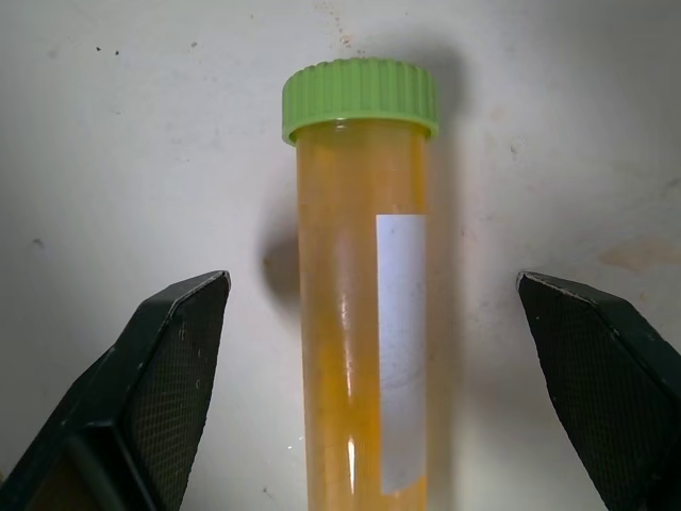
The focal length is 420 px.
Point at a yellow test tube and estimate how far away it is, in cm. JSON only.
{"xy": [360, 116], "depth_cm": 8.0}
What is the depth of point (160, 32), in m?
0.121
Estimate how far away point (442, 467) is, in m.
0.112
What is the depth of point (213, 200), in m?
0.121
